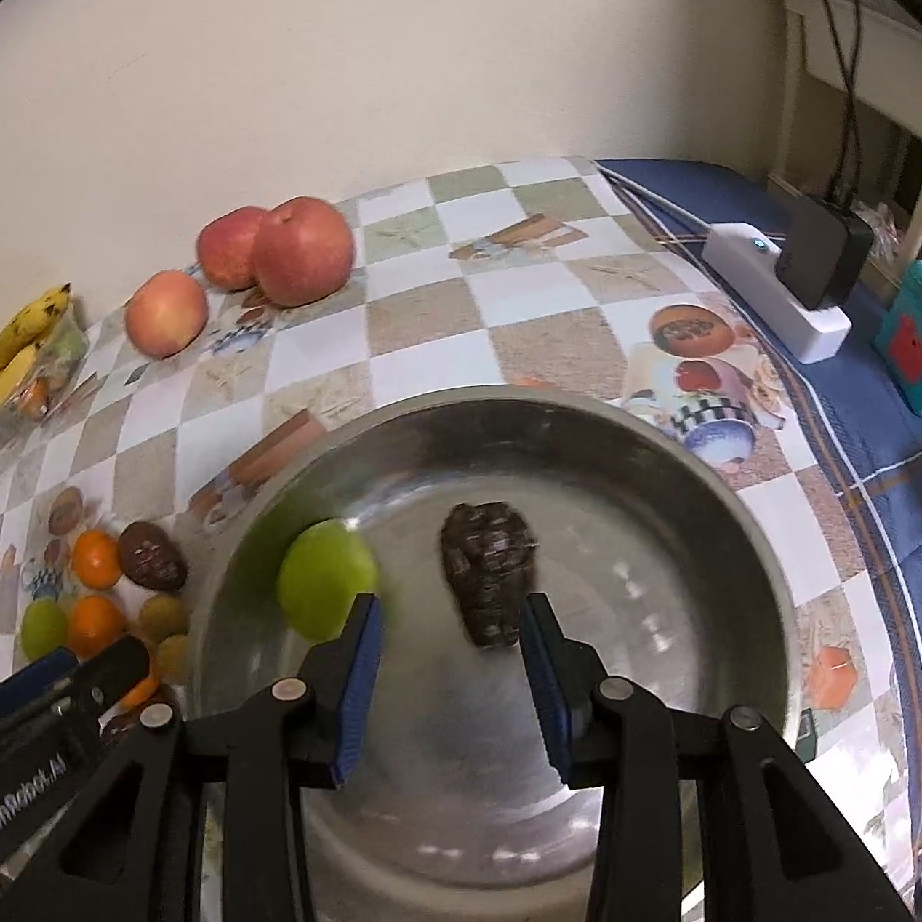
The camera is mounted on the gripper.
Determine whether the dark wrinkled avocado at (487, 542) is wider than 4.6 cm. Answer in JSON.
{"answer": false}
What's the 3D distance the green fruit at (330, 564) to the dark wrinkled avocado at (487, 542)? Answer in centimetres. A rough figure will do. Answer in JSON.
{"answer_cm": 6}
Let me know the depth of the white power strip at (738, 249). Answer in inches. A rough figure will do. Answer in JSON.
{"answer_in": 9}
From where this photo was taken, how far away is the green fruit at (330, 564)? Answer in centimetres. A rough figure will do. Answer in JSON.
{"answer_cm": 16}
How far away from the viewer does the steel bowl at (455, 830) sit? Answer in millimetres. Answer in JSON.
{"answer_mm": 137}
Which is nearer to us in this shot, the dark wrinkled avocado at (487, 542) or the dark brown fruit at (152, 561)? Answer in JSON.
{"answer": "dark wrinkled avocado"}
